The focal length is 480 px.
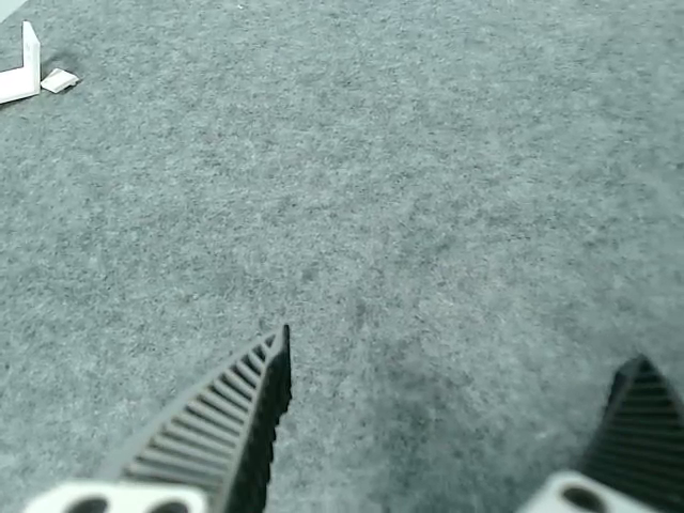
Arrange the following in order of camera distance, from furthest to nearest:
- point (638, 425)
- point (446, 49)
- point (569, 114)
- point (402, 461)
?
point (446, 49)
point (569, 114)
point (402, 461)
point (638, 425)

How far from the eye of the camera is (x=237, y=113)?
0.28m

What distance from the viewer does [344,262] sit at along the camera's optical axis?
21.2 centimetres

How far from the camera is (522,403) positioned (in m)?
0.17

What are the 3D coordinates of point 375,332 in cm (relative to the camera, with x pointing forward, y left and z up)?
(19.2, -1.5, -3.0)

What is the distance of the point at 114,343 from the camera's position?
207 mm

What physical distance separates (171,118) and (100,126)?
0.04m

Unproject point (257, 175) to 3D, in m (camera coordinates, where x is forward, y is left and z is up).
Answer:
(0.249, 0.042, 0.042)

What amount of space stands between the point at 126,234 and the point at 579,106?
0.776ft

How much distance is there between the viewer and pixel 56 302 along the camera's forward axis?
8.79 inches

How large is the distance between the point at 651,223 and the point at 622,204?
0.54 inches

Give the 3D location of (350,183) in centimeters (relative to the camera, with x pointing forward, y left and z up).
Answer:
(23.7, -0.5, 3.7)

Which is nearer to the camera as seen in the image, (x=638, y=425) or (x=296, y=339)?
(x=638, y=425)

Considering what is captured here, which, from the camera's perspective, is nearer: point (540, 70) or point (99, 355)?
point (99, 355)

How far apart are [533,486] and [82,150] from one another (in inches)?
11.05

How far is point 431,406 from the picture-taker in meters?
0.17

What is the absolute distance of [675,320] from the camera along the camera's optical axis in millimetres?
179

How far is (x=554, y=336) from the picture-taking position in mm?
181

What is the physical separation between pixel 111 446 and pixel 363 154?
171mm

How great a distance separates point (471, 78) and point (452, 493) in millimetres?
209

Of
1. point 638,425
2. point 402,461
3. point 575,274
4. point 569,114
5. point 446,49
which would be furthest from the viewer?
point 446,49

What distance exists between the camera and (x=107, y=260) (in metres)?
0.23

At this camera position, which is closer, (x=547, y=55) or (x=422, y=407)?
(x=422, y=407)
